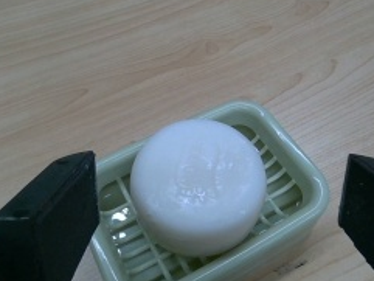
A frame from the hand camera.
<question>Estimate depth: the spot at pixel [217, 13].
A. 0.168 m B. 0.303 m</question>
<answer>B. 0.303 m</answer>
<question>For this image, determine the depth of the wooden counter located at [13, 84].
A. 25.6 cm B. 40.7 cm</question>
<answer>A. 25.6 cm</answer>
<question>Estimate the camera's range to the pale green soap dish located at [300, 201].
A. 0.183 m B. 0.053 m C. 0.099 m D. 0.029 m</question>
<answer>A. 0.183 m</answer>
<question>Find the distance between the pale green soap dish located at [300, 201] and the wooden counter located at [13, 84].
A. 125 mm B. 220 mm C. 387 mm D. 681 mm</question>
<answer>B. 220 mm</answer>
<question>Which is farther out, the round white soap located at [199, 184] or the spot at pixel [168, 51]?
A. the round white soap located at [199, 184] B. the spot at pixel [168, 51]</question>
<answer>B. the spot at pixel [168, 51]</answer>
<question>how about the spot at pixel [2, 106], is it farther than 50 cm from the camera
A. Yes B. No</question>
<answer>B. No</answer>
